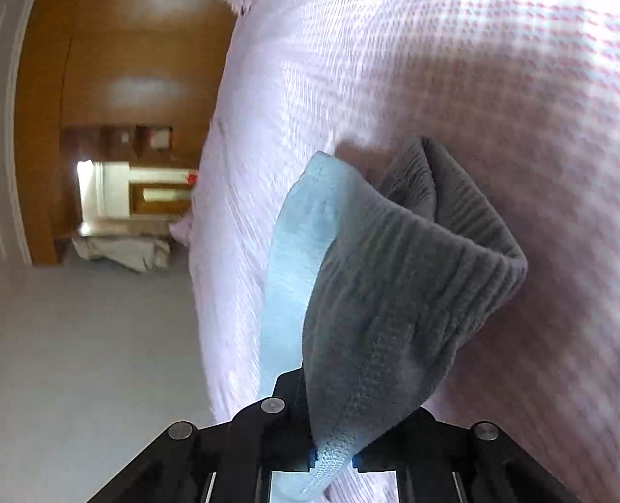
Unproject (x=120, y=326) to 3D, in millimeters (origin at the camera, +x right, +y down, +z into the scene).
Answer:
(-1624, 602, 2131)

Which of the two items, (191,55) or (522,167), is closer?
(522,167)

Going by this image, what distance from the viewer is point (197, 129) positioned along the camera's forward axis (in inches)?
95.06

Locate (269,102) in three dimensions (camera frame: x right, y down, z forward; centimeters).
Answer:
(-5.4, -19.0, 34.8)

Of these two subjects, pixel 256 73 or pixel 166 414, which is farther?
pixel 166 414

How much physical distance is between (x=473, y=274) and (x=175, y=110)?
277.4 centimetres

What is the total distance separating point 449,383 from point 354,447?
0.057 meters

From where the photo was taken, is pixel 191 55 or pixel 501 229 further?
pixel 191 55

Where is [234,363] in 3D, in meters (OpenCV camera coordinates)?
(-0.135, 0.193, 0.486)

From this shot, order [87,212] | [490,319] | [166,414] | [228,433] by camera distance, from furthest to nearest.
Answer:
[87,212] > [166,414] > [490,319] > [228,433]

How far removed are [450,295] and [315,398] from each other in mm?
46

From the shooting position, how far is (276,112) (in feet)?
1.058

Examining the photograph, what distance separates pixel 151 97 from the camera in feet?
6.784

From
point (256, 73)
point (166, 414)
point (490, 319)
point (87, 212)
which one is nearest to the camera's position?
point (490, 319)

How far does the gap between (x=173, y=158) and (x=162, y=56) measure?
1.057 meters

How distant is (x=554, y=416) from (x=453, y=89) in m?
0.135

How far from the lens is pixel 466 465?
55 mm

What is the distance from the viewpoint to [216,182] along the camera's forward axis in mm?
724

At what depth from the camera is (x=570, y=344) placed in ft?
0.205

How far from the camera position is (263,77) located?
394mm

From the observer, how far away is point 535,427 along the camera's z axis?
0.067m

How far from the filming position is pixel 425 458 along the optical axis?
0.056m

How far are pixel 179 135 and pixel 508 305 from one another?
290.1cm
